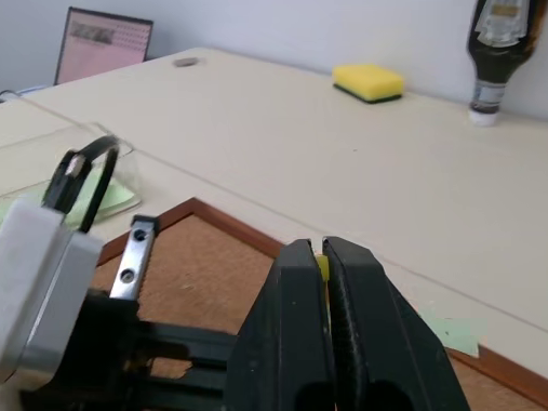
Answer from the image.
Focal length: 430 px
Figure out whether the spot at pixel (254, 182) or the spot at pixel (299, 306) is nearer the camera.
the spot at pixel (299, 306)
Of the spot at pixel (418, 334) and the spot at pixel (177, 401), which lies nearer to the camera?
the spot at pixel (418, 334)
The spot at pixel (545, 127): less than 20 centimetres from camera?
no
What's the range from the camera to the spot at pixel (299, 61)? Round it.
roughly 77 centimetres
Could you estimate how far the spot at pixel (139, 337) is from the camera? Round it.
roughly 17 centimetres
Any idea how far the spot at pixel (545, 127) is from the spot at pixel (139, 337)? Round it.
roughly 57 centimetres
